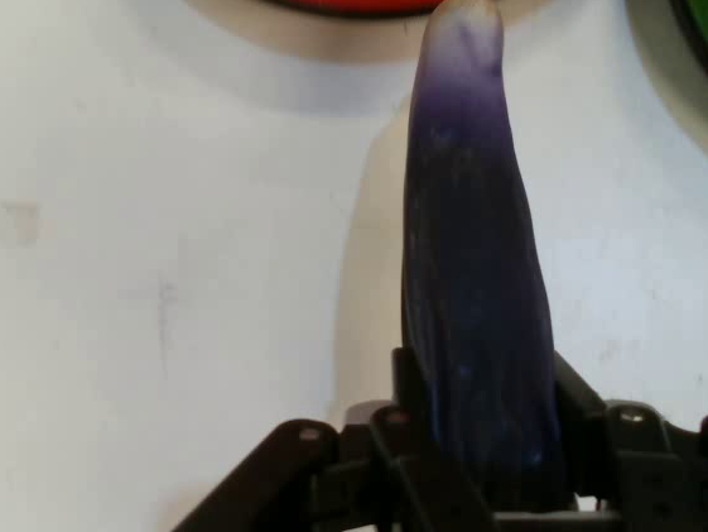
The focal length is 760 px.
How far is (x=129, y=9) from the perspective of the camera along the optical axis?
34.8 centimetres

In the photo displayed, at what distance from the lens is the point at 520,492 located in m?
0.15

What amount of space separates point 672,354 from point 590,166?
80 millimetres

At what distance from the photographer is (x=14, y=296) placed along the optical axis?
1.086ft

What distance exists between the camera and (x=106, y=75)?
1.128 ft

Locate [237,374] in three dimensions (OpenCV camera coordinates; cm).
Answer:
(-4.8, 4.5, 31.5)

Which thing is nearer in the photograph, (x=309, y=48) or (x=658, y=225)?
(x=658, y=225)

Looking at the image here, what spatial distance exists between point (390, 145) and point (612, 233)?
3.80 inches

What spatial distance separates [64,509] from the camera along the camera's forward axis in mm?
314

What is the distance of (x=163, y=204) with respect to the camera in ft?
1.08

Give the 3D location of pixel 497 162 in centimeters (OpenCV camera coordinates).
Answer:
(3.3, -2.4, 17.5)

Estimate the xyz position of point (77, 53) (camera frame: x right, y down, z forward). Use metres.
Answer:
(-0.126, -0.097, 0.347)

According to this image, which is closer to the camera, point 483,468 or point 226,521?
point 226,521

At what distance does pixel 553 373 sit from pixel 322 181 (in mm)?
181

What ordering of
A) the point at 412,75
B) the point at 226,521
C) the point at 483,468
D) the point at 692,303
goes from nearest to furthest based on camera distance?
the point at 226,521 < the point at 483,468 < the point at 692,303 < the point at 412,75

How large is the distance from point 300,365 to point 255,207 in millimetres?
70

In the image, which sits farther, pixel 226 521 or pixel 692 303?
pixel 692 303

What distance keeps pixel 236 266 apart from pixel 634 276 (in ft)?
0.53

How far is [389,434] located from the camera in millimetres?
126

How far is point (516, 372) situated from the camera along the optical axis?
0.524 feet

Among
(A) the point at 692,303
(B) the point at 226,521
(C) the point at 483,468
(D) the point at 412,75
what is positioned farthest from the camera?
(D) the point at 412,75

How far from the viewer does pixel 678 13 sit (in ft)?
0.96

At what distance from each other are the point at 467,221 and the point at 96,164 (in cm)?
22.0
